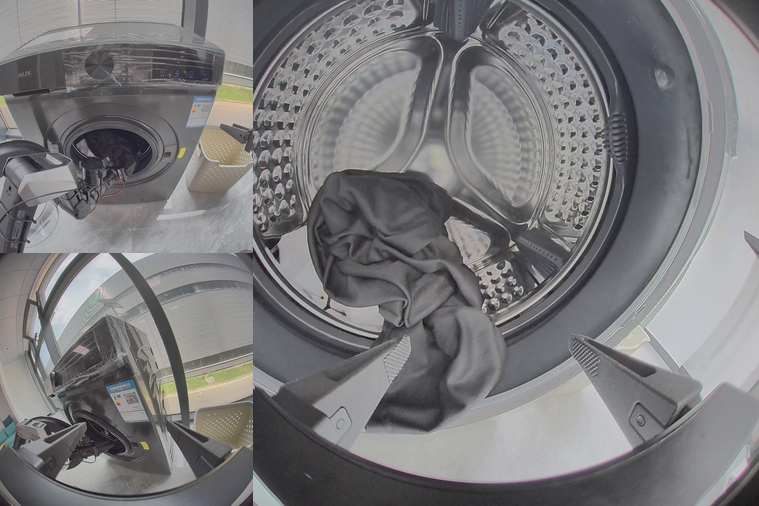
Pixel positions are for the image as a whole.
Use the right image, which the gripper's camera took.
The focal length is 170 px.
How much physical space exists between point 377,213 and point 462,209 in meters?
0.19

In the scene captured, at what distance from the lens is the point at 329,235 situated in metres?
0.12

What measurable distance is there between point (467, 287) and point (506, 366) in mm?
87

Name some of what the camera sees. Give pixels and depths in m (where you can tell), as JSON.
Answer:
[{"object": "drum", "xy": [527, 85]}, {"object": "grey door seal", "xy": [579, 290], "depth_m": 0.162}, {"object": "dark garment", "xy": [388, 243], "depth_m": 0.142}, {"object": "white cloth", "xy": [295, 256]}]

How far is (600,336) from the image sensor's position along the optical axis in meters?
0.14

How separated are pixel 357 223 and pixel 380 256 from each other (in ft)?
0.14

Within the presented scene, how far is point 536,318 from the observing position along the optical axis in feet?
0.58

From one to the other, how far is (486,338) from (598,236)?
0.478ft

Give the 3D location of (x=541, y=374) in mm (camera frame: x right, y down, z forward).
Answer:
(36, 114, 141)

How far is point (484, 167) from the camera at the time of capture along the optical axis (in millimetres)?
297

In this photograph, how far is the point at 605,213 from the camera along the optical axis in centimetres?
15.1

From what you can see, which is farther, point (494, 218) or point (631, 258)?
point (494, 218)

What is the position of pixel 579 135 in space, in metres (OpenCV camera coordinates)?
(0.135, -0.206, 0.257)

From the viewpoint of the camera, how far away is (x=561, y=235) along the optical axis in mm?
343

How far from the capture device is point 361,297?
0.12 metres

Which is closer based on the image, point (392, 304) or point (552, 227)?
point (392, 304)

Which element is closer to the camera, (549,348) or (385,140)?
(549,348)

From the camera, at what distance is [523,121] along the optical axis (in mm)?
297
